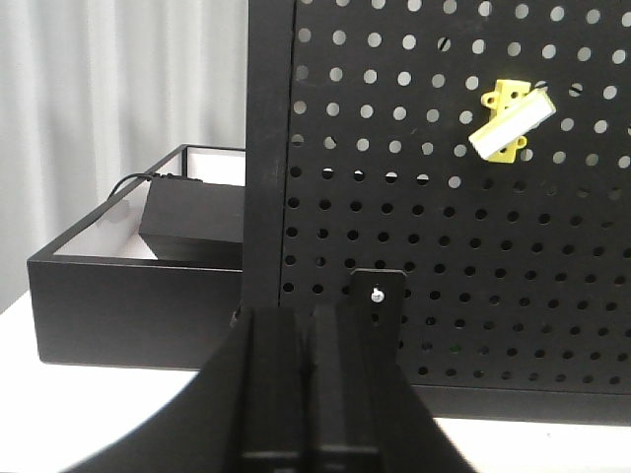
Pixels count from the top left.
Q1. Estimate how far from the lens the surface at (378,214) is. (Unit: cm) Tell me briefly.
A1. The depth is 24.2 cm.

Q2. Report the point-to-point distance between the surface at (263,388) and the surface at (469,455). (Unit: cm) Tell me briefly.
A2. approx 23.0 cm

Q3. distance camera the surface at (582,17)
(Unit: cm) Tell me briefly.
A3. I'd estimate 21.2 cm.

